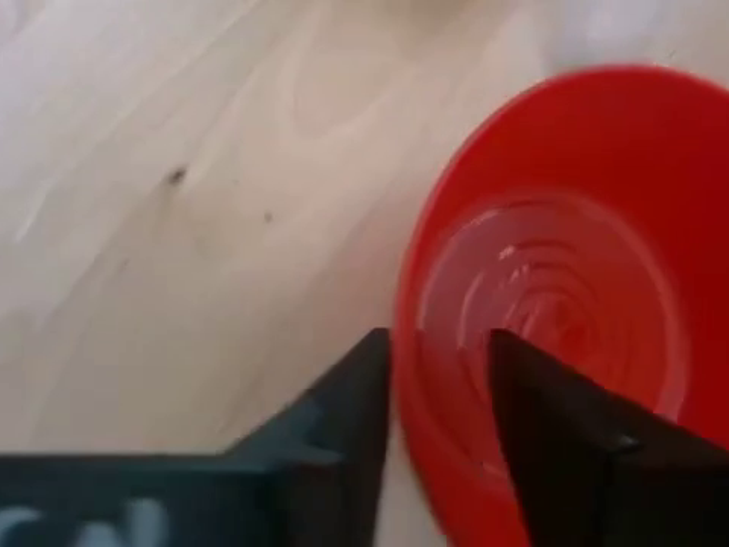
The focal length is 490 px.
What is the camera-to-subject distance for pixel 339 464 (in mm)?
61

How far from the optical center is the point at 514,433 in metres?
0.09

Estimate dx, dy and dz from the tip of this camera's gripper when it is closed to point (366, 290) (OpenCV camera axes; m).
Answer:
(-0.014, -0.014, 0.030)

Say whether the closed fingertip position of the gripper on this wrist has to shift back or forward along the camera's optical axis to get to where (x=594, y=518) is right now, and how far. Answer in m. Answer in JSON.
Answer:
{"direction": "back", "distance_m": 0.047}

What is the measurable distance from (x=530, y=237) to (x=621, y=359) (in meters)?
0.05

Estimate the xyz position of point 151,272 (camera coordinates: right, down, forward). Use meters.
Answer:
(-0.053, 0.000, 0.126)

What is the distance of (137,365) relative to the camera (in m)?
0.12

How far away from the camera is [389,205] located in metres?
0.14

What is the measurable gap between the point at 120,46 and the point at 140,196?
4.0 centimetres

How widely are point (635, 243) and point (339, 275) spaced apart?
3.58 inches

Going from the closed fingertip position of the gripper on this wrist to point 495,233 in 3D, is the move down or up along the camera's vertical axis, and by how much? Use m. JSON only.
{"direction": "up", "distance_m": 0.030}

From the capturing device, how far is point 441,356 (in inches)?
5.29

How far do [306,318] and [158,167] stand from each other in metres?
0.05

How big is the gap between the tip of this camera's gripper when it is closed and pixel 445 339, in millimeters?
28

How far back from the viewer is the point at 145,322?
0.408ft

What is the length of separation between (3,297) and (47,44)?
0.06 metres

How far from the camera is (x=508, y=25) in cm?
15.8

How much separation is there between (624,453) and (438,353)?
78 mm

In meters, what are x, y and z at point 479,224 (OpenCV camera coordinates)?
(0.033, -0.014, 0.140)

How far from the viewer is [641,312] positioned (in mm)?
148

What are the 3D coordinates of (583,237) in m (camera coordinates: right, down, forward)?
(0.066, -0.011, 0.145)

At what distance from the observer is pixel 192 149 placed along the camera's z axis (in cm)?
13.1
